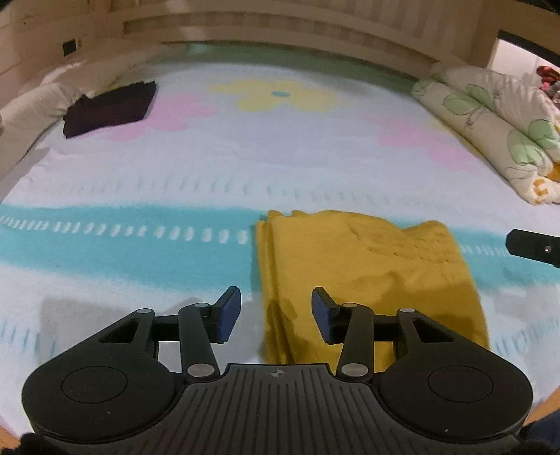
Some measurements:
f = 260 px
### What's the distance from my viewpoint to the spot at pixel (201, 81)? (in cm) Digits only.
58.3

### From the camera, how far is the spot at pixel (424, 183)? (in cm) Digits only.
37.2

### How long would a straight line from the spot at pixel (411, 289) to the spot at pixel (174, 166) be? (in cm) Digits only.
31.2

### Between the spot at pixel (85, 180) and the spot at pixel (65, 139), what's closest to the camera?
spot at pixel (85, 180)

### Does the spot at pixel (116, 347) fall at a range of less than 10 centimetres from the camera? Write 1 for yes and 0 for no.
1

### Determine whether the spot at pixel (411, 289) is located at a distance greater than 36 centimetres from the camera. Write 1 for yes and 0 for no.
0

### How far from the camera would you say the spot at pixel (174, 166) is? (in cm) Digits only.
31.7

